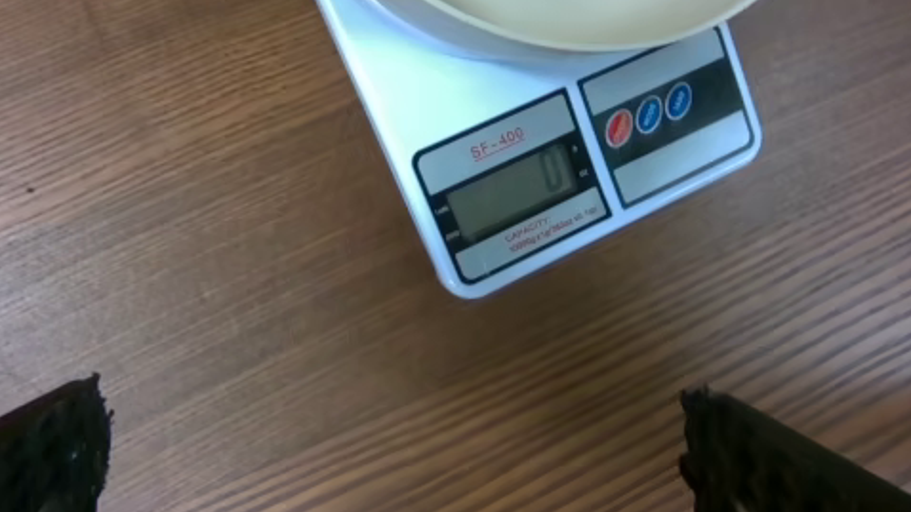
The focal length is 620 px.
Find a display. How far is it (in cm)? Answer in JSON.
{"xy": [525, 187], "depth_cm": 24.1}
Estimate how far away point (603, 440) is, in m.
0.265
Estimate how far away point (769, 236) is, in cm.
28.0
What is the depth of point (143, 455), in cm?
23.6
